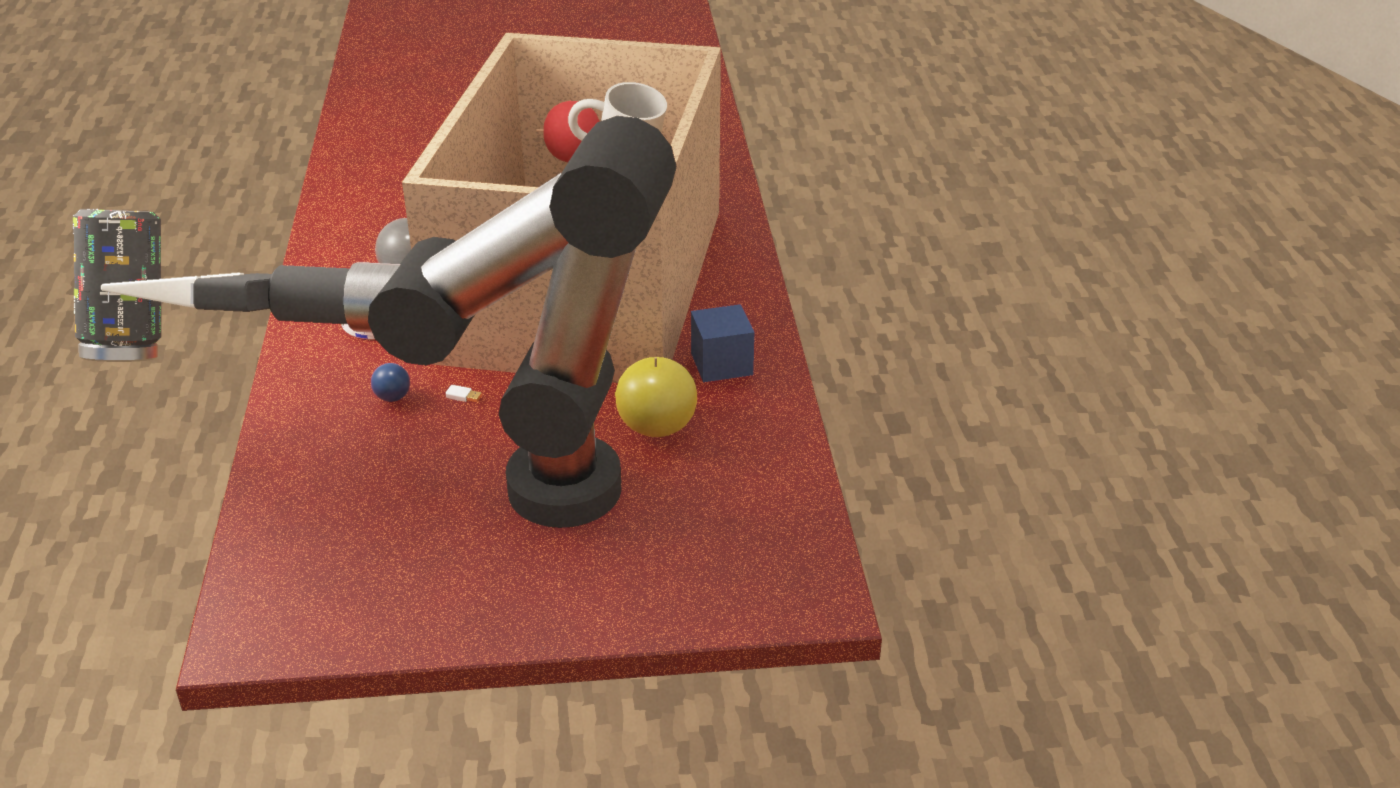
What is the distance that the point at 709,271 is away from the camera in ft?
5.646

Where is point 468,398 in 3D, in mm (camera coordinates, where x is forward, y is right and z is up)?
(1511, -241, -5)

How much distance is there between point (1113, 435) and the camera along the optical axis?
276.9cm

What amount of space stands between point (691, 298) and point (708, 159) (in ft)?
0.548

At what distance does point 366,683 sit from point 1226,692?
59.99 inches

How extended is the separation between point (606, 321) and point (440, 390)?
1.148 ft

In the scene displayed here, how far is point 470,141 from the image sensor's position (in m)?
1.602

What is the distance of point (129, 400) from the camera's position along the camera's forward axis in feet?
9.371

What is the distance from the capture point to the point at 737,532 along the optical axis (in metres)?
1.351

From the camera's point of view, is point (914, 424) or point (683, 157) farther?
point (914, 424)

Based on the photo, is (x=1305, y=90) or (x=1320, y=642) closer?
(x=1320, y=642)

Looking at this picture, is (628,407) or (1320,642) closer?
(628,407)

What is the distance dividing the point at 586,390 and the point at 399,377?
29.0cm

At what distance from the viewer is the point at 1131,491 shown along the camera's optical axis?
263.7 centimetres

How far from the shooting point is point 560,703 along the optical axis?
2.233 m

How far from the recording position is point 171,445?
8.997 feet

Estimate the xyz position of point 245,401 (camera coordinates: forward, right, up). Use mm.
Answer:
(2854, -893, -15)
